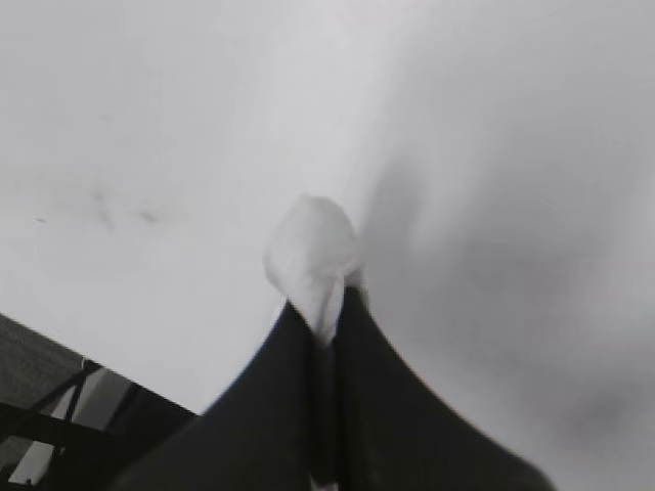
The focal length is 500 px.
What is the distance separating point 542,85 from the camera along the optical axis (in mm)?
141

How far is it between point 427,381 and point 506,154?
0.088 m

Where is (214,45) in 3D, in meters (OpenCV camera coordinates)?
(-0.036, -0.056, 0.157)

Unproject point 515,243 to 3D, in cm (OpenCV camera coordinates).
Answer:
(5.9, 0.5, 16.1)

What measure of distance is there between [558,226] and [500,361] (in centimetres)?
5.3

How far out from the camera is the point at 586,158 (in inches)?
5.77

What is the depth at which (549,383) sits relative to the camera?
0.579ft

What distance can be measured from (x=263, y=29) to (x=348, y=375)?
0.364 ft

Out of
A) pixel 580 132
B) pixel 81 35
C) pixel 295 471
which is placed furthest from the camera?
pixel 81 35

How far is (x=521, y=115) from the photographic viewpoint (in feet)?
0.477

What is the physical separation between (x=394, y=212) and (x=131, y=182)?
9.6 centimetres

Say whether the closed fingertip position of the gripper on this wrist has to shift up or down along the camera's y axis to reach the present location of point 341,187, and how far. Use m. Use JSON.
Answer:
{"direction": "up", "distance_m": 0.038}

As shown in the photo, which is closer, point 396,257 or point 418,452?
point 418,452

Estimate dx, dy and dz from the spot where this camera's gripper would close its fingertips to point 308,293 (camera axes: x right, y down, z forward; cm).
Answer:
(-0.4, -1.0, -0.6)

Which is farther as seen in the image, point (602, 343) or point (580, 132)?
point (602, 343)

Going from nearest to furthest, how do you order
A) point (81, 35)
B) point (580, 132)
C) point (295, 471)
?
point (295, 471), point (580, 132), point (81, 35)

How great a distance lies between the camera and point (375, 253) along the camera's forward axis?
0.564ft

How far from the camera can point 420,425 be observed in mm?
68

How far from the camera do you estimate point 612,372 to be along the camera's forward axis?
0.558ft

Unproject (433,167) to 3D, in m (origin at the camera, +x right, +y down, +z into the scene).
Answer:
(0.032, -0.019, 0.157)

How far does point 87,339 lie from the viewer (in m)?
0.215

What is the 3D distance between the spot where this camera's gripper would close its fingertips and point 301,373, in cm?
3.8

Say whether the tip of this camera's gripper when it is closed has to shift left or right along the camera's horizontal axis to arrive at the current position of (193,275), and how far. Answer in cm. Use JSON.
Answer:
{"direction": "left", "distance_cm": 5.1}

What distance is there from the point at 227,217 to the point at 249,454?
126 mm

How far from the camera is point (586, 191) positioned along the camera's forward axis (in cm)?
15.0

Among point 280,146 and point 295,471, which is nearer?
point 295,471

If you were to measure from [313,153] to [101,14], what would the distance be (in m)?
0.080
